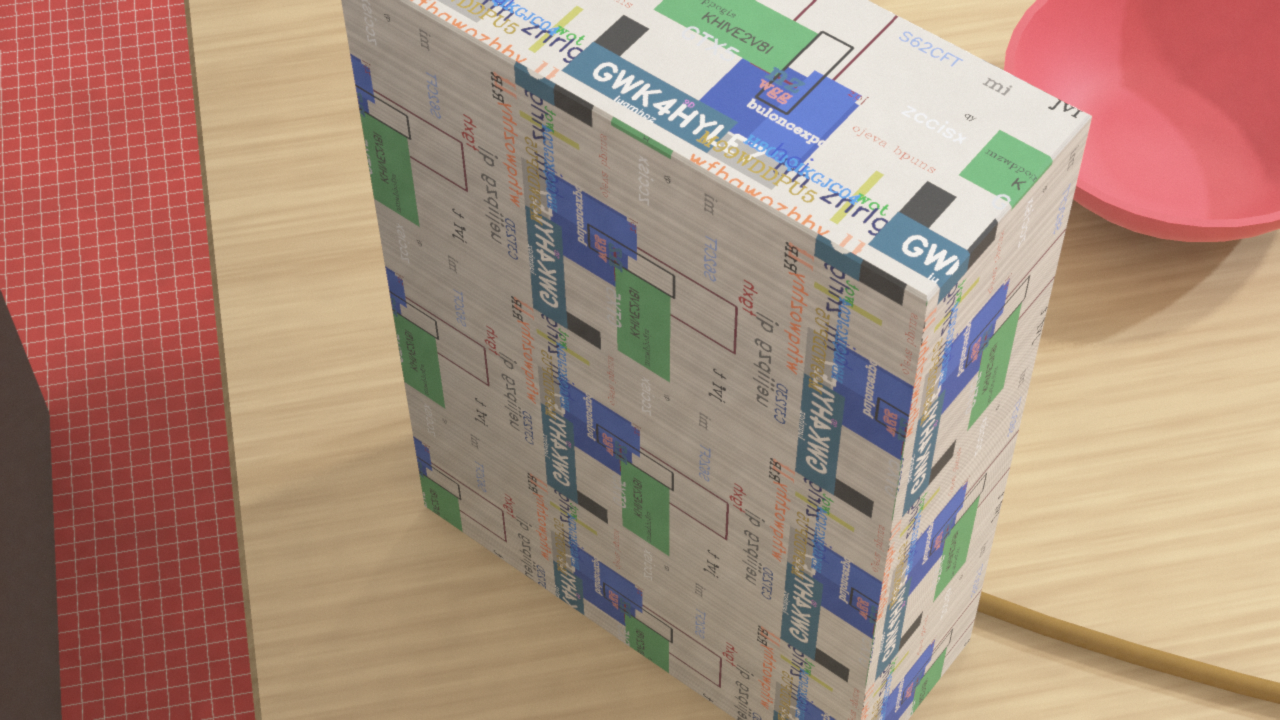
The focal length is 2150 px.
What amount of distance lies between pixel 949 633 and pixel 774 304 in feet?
0.561

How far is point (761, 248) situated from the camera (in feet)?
1.404

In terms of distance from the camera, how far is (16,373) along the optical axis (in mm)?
1379

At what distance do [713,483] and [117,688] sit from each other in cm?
93.1

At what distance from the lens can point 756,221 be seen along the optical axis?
1.387 ft

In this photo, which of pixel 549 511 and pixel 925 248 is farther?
pixel 549 511

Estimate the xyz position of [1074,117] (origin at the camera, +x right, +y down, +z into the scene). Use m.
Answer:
(0.087, -0.049, 0.431)

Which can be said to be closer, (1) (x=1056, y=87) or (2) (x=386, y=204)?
(2) (x=386, y=204)

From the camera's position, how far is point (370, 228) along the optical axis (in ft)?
2.287

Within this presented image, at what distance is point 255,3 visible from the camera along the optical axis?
2.491 ft

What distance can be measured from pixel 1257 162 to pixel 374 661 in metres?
0.331

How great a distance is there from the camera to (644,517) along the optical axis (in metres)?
0.543

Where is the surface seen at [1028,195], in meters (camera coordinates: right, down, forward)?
(0.076, -0.032, 0.423)

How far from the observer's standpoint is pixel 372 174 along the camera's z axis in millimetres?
514

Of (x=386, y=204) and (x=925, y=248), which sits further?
(x=386, y=204)

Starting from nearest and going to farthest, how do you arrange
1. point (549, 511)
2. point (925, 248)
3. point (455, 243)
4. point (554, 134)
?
point (925, 248), point (554, 134), point (455, 243), point (549, 511)

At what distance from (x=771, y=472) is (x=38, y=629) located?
0.927 m

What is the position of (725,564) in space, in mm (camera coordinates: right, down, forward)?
(21, 50, 531)

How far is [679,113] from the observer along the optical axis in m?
0.432

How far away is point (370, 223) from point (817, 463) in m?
0.270

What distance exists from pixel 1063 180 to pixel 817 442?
7.7 cm

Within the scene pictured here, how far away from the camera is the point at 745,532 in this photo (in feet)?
1.684

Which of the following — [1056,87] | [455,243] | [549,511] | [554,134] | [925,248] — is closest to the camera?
[925,248]
